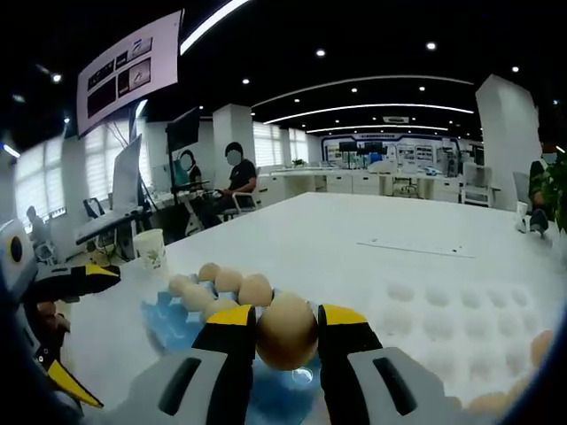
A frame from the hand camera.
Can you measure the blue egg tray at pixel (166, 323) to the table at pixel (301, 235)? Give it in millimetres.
372 millimetres
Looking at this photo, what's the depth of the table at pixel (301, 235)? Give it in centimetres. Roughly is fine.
48 centimetres
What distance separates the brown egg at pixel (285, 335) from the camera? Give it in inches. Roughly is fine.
3 inches
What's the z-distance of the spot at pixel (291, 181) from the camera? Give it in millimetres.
3401 millimetres
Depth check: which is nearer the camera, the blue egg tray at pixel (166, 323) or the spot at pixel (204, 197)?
the blue egg tray at pixel (166, 323)
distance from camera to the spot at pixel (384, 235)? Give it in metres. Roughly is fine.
0.42 metres
